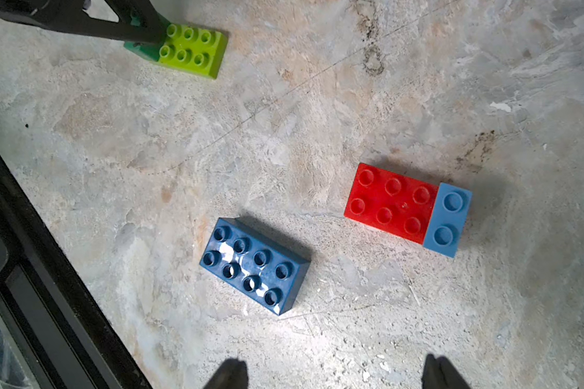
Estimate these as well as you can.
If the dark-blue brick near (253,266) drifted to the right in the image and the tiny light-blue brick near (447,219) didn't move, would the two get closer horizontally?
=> Yes
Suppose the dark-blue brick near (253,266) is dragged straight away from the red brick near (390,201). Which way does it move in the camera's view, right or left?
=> Left
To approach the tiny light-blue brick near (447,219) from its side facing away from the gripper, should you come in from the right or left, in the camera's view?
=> Right
